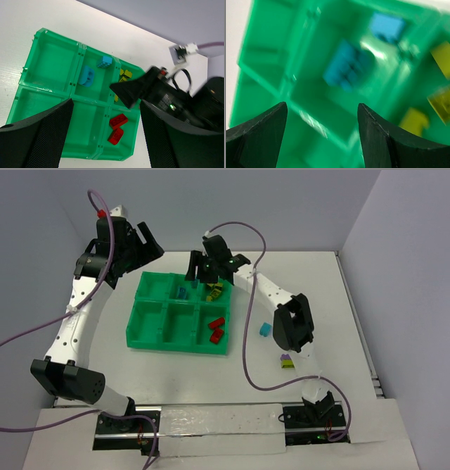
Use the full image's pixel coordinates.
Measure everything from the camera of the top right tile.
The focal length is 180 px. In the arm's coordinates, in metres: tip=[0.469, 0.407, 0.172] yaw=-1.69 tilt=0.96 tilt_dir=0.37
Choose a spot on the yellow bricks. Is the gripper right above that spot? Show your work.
Yellow bricks: at (449, 57)
Where the gripper would land: (377, 92)
Gap right in the picture ≈ 0.084 m
Gap up in the picture ≈ 0.043 m
Picture right, in the arm's axes = (cos(yaw), sin(yaw)) = (cos(-1.69), sin(-1.69)) = (-0.119, -0.993)
Picture up, in the arm's axes = (-sin(yaw), cos(yaw)) = (0.993, -0.119)
Move = gap right × picture right + gap up × picture up = 0.084 × (-0.119, -0.993) + 0.043 × (0.993, -0.119) = (0.033, -0.089) m
New position = tip + move = (0.469, 0.407) + (0.033, -0.089) = (0.502, 0.318) m
Distance to move = √(0.033² + (-0.089)²) = 0.095 m
Lined up (within 0.02 m)? 0.095 ≥ 0.02, so no
